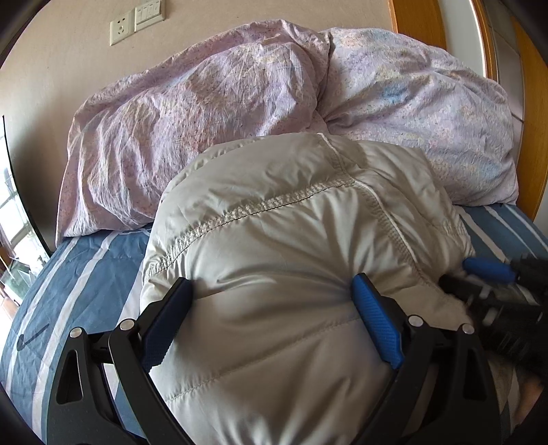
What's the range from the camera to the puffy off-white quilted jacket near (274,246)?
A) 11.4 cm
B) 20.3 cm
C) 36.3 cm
A

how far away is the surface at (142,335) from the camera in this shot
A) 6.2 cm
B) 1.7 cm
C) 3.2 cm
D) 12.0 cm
A

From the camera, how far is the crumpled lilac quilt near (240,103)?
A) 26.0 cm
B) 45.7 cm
A

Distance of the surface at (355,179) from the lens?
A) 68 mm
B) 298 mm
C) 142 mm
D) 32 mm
C

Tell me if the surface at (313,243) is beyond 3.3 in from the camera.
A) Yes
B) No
A

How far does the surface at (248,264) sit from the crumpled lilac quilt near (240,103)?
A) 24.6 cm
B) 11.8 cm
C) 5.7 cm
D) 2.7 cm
A

